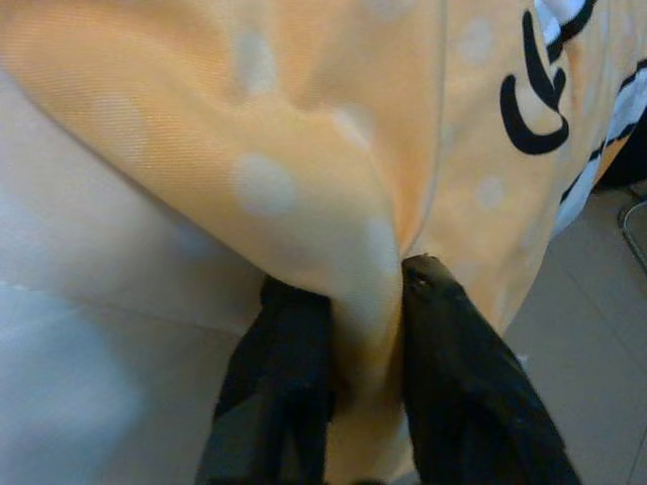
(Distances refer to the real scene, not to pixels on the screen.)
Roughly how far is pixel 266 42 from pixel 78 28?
0.028m

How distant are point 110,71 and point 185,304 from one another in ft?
0.141

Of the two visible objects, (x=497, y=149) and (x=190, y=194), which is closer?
(x=190, y=194)

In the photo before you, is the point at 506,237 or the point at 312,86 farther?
the point at 506,237

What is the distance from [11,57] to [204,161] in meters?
0.033

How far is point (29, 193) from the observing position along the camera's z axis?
0.222ft

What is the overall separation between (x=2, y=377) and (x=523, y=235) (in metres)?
0.133

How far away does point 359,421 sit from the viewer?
8.0cm

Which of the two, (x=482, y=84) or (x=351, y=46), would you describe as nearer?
(x=351, y=46)

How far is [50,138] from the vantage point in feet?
0.218

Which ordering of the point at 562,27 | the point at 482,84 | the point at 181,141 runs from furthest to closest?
the point at 562,27 > the point at 482,84 > the point at 181,141

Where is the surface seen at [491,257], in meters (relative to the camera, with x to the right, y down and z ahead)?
(0.048, 0.004, 0.121)

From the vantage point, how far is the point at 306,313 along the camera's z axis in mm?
68

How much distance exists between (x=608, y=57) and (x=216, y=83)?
0.581 ft

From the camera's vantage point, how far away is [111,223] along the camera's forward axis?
0.236ft

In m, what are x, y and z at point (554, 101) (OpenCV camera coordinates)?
(0.072, -0.045, 0.130)

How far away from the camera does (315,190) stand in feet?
0.210

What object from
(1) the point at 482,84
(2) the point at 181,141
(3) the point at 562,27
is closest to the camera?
(2) the point at 181,141

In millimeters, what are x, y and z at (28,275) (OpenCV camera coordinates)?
(-52, 6, 70)

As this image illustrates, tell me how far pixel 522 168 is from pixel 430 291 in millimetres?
73

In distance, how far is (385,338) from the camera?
0.239ft

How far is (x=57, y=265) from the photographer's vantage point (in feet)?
0.236

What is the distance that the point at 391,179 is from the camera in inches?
3.31
